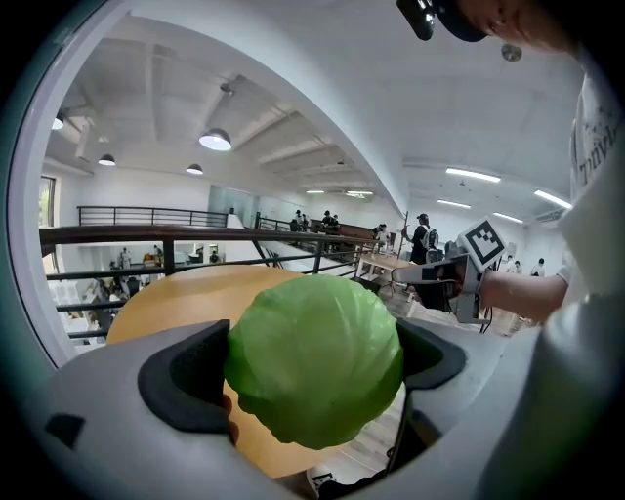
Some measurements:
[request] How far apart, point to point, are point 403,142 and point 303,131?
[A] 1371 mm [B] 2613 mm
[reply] [B]
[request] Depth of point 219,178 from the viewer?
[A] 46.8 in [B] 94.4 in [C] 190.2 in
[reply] [C]
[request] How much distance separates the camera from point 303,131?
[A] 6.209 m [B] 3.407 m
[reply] [B]
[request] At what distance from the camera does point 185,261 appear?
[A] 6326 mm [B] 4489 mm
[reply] [B]
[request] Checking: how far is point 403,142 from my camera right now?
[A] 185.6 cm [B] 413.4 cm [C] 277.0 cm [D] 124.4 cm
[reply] [C]
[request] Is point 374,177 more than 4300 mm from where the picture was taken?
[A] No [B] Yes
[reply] [A]
